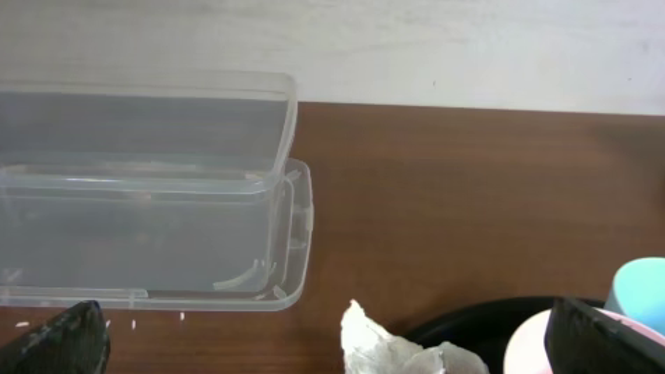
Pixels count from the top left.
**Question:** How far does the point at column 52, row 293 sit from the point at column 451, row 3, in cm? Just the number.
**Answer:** 51.3

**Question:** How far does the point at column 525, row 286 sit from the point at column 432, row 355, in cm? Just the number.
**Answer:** 15.1

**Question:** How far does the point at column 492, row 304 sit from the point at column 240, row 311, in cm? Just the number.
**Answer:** 17.1

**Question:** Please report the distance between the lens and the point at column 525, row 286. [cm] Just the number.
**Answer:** 35.0

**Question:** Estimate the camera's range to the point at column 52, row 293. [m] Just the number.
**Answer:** 0.313

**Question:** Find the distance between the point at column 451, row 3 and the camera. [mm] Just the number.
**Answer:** 551

